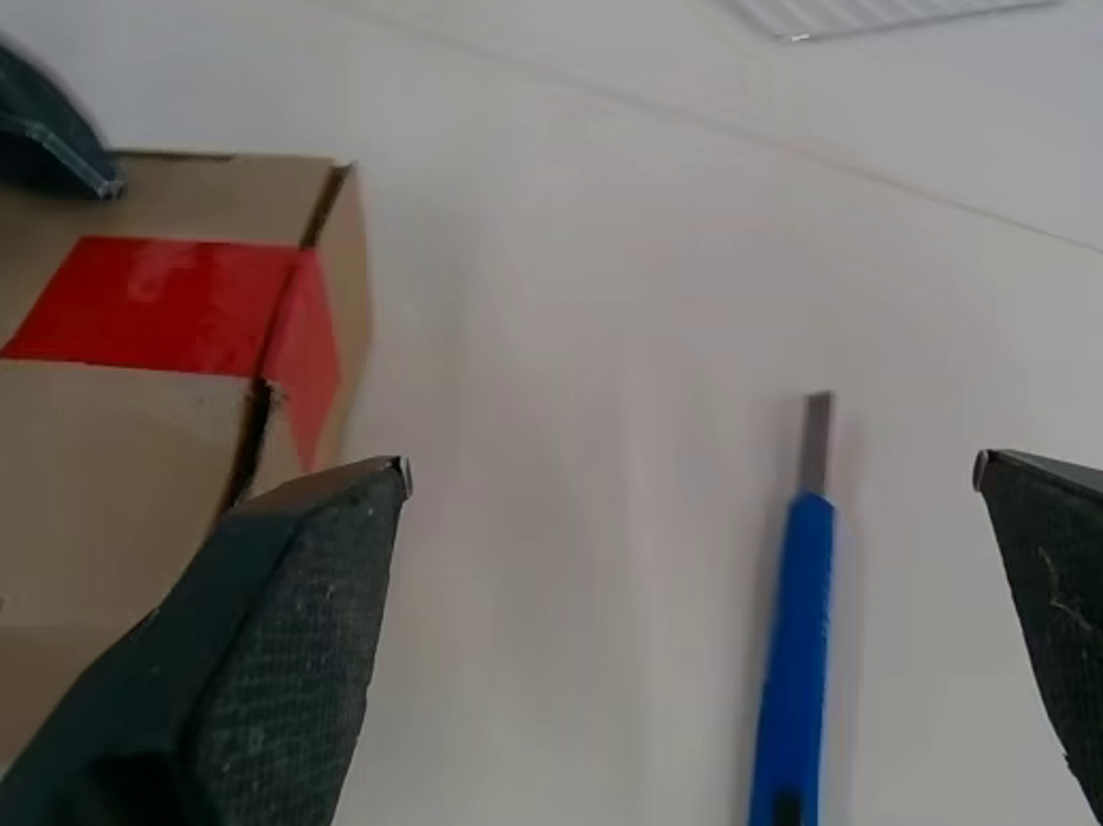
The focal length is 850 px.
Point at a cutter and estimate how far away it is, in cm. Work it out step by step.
Position in the image: (799, 633)
Endpoints: (764, 669), (828, 673)
Size in the image = √((828 − 764)² + (673 − 669)²) = 64 px
Real size ≈ 1.5 cm
Distance = focal length × real size ÷ size in the image = 850 × 1.5 ÷ 64 = 19.9 cm
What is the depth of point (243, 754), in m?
0.061
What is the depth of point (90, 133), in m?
0.227
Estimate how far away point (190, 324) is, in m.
0.200
